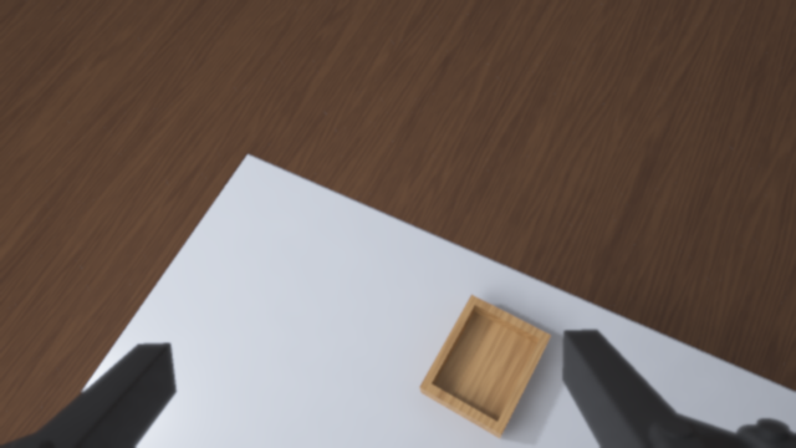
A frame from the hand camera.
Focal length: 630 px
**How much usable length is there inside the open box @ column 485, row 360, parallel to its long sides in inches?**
Approximately 3 in

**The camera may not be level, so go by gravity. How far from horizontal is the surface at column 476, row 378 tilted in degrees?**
Approximately 0°

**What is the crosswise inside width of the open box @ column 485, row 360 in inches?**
Approximately 2 in

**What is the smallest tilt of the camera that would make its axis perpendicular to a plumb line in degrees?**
Approximately 64°

